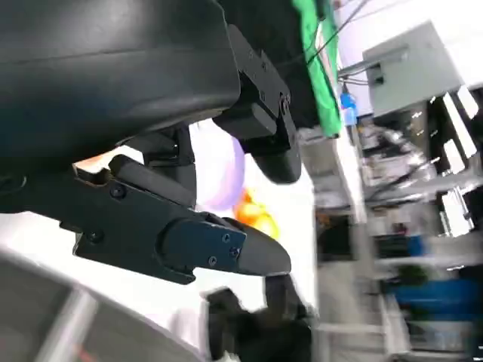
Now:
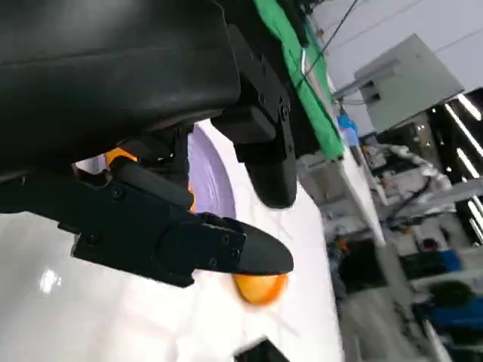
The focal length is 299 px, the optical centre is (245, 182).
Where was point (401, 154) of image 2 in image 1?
[393, 138]
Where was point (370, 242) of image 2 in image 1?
[346, 219]
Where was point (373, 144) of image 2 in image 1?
[369, 126]
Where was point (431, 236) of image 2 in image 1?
[407, 220]
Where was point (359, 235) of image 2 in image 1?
[340, 211]
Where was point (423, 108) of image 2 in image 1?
[422, 97]
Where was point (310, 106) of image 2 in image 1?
[317, 82]
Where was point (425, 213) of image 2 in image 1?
[404, 198]
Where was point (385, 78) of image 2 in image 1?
[392, 63]
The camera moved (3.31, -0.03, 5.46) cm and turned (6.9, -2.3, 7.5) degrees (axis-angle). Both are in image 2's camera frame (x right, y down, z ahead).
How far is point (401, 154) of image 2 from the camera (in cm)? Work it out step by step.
In image 1: (393, 138)
Lens distortion: small
Corrected for the turn = (393, 138) rotated by (-6.9, 2.3, -7.5) degrees = (401, 154)
Shift in x = 401 - 401 = 0 px, too small to triangulate
Depth ≈ 205.9 cm
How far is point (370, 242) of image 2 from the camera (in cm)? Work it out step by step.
In image 1: (346, 219)
Lens distortion: small
Corrected for the turn = (346, 219) rotated by (-6.9, 2.3, -7.5) degrees = (368, 242)
Shift in x = 368 - 370 = -2 px, too small to triangulate
Depth ≈ 247.0 cm
